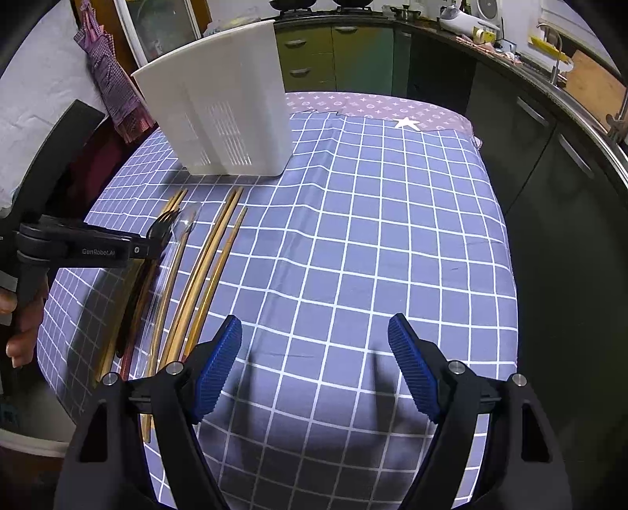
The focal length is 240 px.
### Measured from the camera, is the spot at pixel (293,151) farther than the spot at pixel (330,361)?
Yes

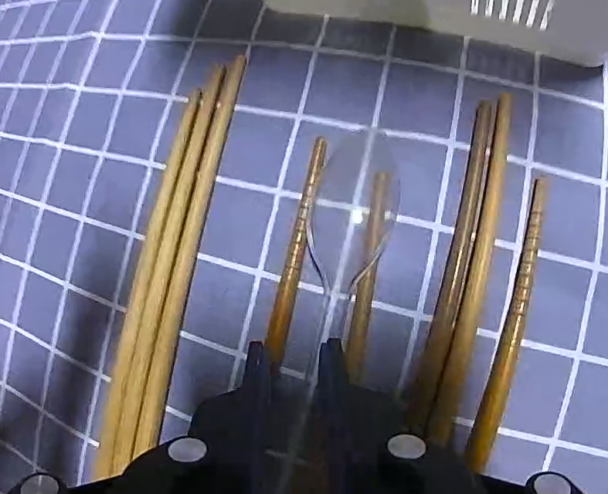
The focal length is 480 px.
### Measured from the camera, is the spot at pixel (227,19) farther than the spot at pixel (600,490)?
Yes

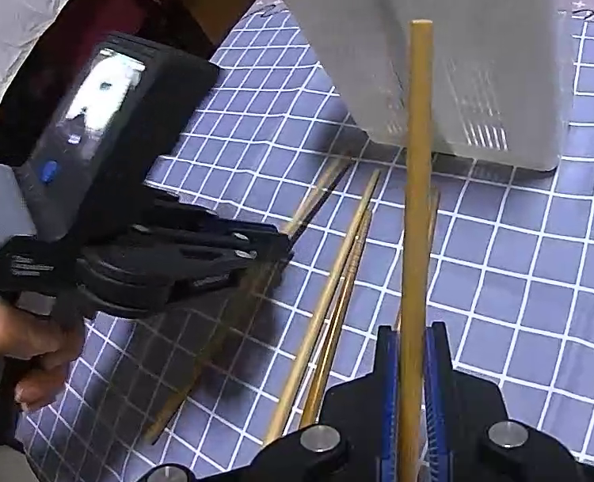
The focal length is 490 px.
### Measured from the camera, is the spot at pixel (500,267) farther than the spot at pixel (163,437)?
No

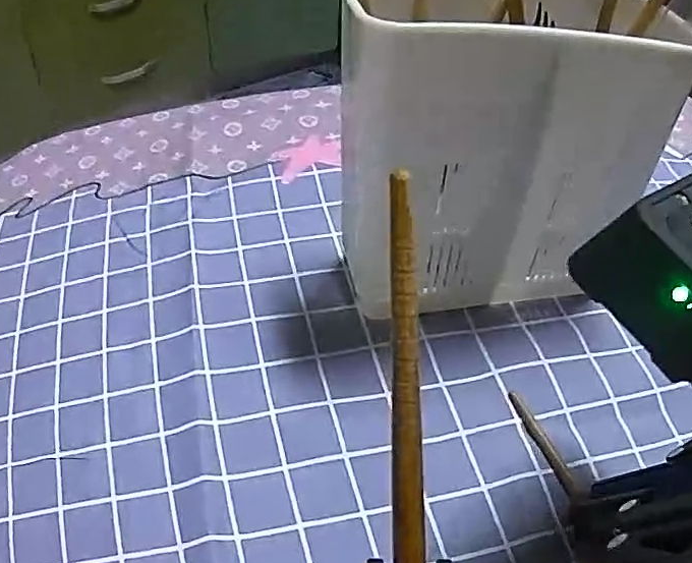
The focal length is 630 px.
### Measured from the camera, is the spot at pixel (615,386) farther than the spot at pixel (72,496)?
Yes

